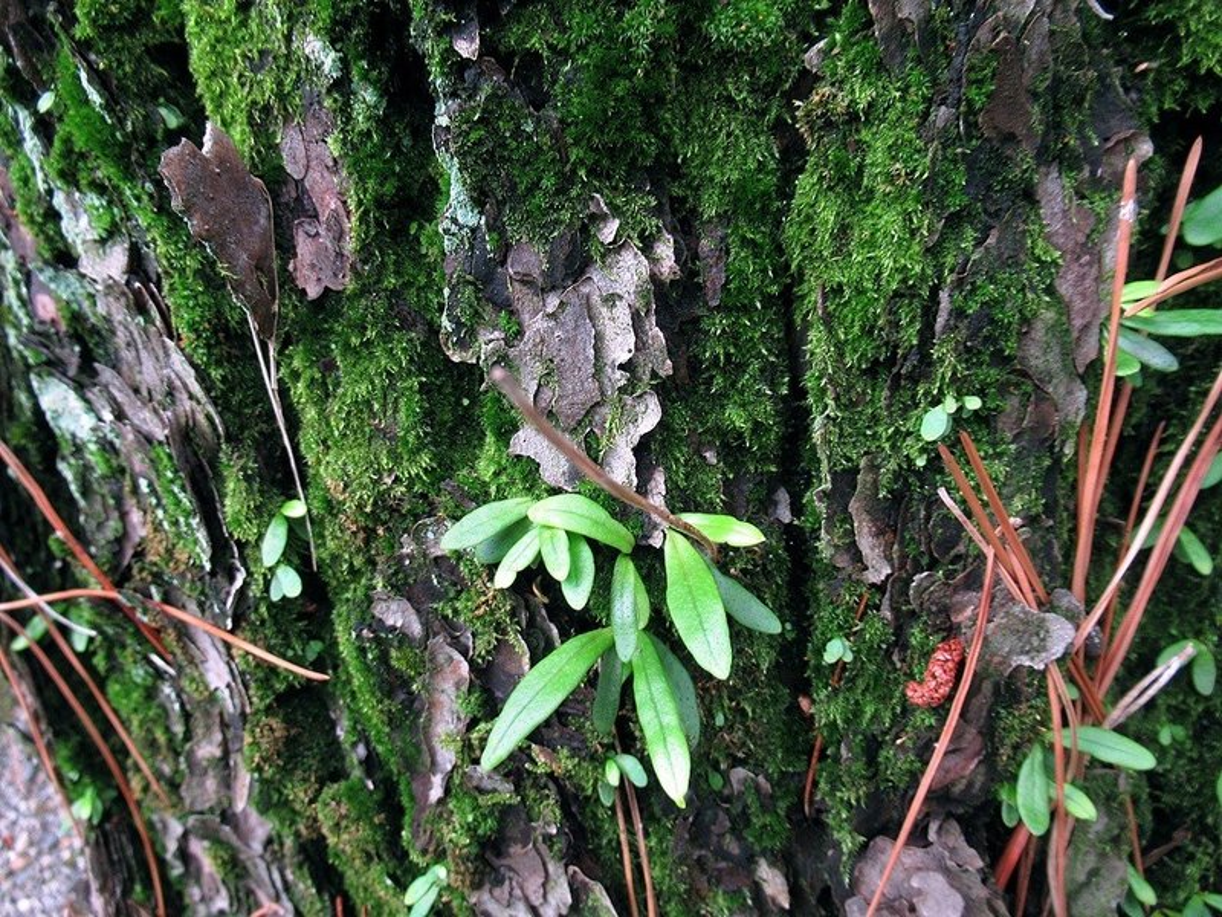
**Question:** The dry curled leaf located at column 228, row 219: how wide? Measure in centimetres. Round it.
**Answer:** 2 centimetres

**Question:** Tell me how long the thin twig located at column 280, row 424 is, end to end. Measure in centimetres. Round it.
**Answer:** 6 centimetres

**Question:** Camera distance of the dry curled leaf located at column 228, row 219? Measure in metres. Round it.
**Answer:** 0.18 metres

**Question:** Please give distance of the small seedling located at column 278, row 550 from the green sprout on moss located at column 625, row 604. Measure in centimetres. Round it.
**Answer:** 8 centimetres

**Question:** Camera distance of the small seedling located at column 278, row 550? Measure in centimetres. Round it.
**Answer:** 20 centimetres

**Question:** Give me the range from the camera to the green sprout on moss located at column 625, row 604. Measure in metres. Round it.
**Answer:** 0.17 metres

